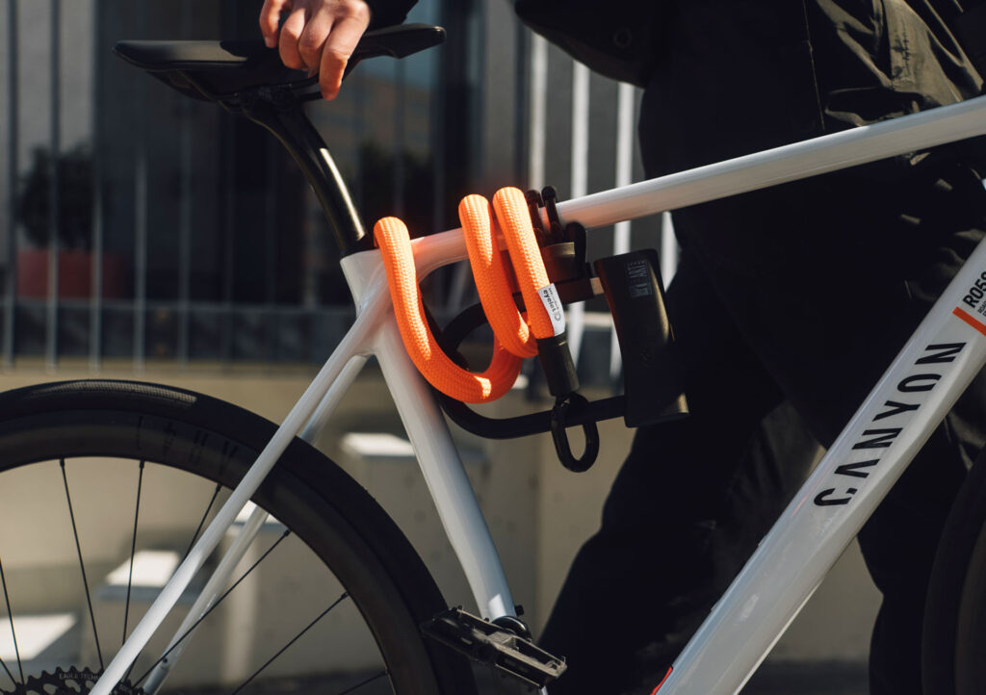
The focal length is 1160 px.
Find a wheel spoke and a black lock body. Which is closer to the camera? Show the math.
Wheel spoke: pixel (82, 563), depth ≈ 106.2 cm
Black lock body: pixel (643, 337), depth ≈ 90.5 cm
Compare the depths: 90.5 < 106.2
Closer to the camera: black lock body
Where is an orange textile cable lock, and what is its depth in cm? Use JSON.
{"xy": [488, 289], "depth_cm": 87.1}
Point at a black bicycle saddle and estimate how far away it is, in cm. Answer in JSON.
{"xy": [255, 59], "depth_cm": 90.8}
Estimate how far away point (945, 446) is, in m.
0.886
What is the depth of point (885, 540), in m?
0.936
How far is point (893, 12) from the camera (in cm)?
89.5
